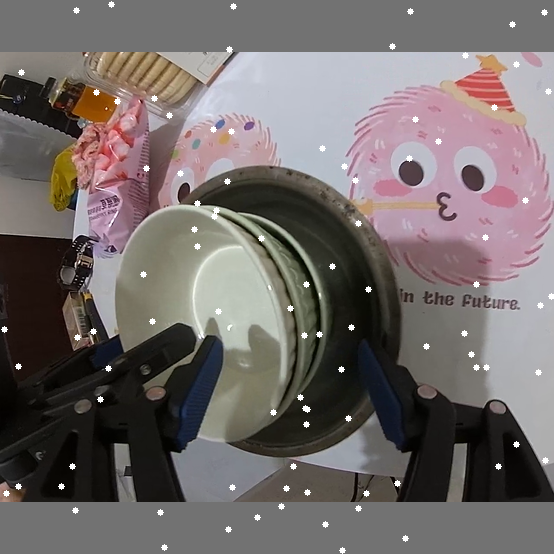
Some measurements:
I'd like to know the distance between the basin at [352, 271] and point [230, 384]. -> 3.7 in
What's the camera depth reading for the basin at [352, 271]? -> 5.2 in
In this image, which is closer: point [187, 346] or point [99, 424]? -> point [99, 424]
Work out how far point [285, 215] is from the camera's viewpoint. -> 6.4 in
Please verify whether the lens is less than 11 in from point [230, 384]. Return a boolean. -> true
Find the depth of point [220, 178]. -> 6.1 in
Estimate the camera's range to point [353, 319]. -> 5.2 in
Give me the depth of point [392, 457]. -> 6.1 in
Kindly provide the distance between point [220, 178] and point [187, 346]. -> 4.0 in
